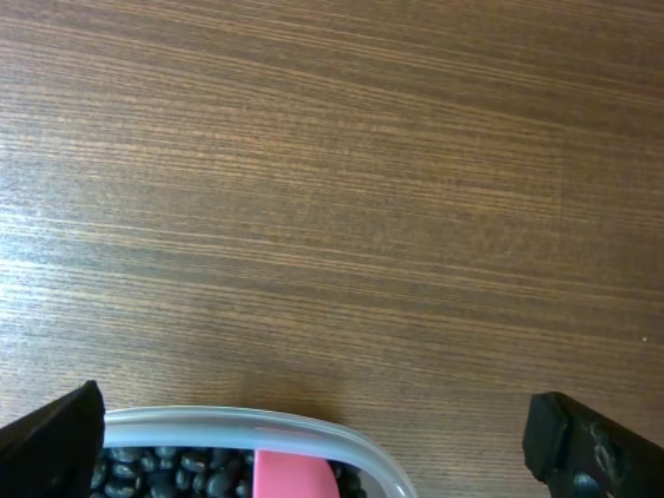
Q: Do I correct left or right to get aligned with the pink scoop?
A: For the pink scoop, it's left.
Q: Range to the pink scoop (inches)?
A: Roughly 6.7 inches from the viewpoint.
